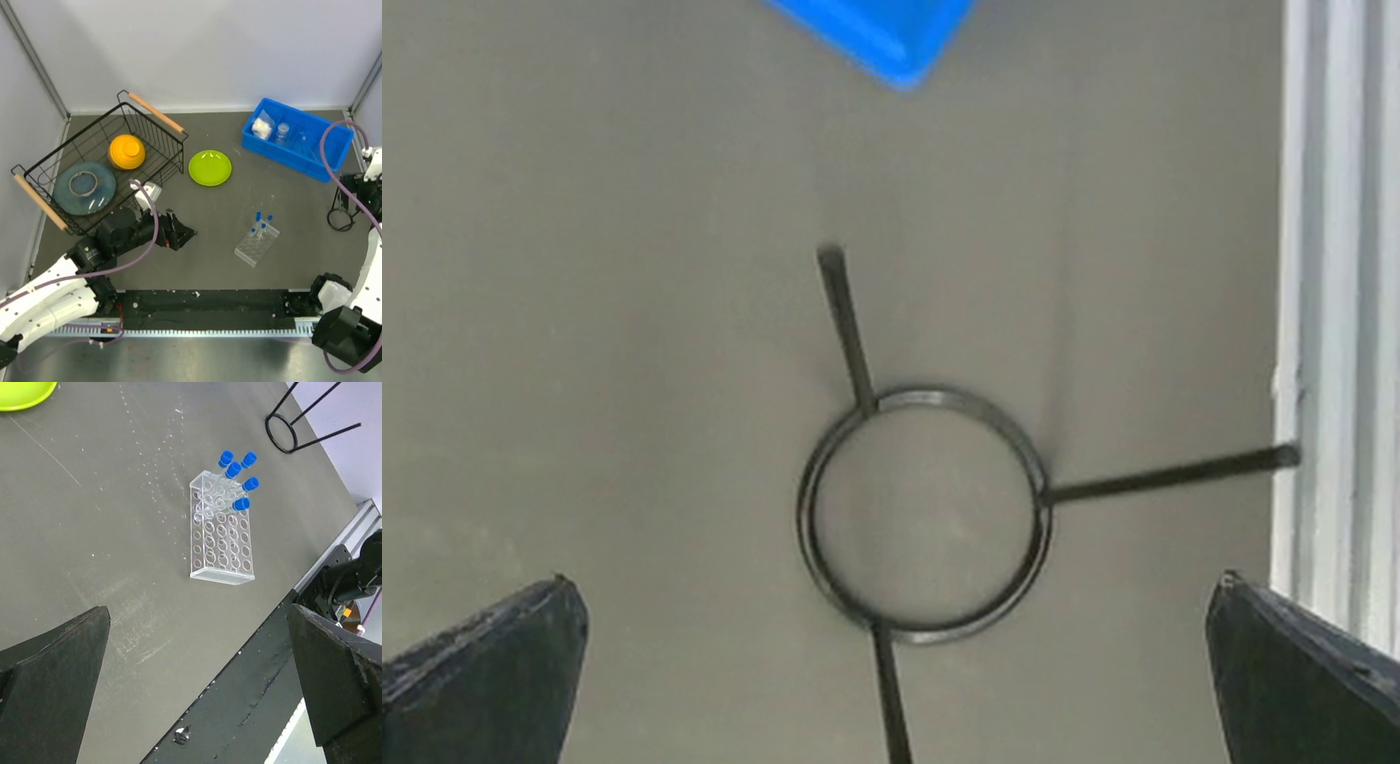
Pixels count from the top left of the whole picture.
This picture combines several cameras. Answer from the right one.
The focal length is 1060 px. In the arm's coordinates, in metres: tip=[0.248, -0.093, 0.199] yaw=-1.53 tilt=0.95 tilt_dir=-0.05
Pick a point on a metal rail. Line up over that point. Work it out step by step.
Metal rail: at (1328, 211)
Spot straight below the gripper: (826, 567)
Error right in the image ≈ 0.174 m
Error up in the image ≈ 0.125 m
Image right, in the arm's axes = (cos(yaw), sin(yaw)) = (cos(-1.53), sin(-1.53)) = (0.041, -0.999)
Image up, in the arm's axes = (-sin(yaw), cos(yaw)) = (0.999, 0.041)
Move = error right * image right + error up * image up = 0.174 * (0.041, -0.999) + 0.125 * (0.999, 0.041) = (0.132, -0.169) m
New position = tip + move = (0.248, -0.093) + (0.132, -0.169) = (0.380, -0.262) m
Distance to move = sqrt(0.132^2 + (-0.169)^2) = 0.214 m
Lined up to begin with (within 0.02 m)? 0.214 >= 0.02, so no
